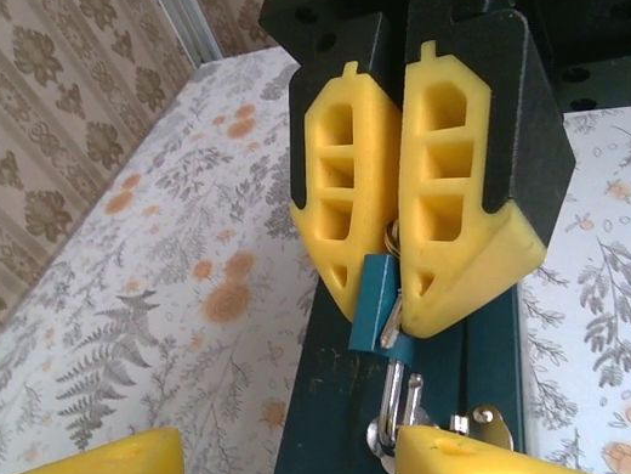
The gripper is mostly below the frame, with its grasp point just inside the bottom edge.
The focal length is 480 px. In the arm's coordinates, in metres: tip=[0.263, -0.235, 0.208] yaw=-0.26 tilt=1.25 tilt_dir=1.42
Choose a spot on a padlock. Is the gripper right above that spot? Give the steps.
Padlock: at (373, 297)
Going straight down, the gripper lands: below the picture
Gap right in the picture ≈ 0.023 m
Gap up in the picture ≈ 0.036 m
Picture right, in the arm's axes = (cos(yaw), sin(yaw)) = (cos(-0.26), sin(-0.26)) = (0.966, -0.257)
Picture up, in the arm's axes = (-sin(yaw), cos(yaw)) = (0.257, 0.966)
Move = gap right × picture right + gap up × picture up = 0.023 × (0.966, -0.257) + 0.036 × (0.257, 0.966) = (0.031, 0.029) m
New position = tip + move = (0.263, -0.235) + (0.031, 0.029) = (0.294, -0.206) m
Distance to move = √(0.031² + 0.029²) = 0.042 m
Lined up (within 0.02 m)? 0.042 ≥ 0.02, so no
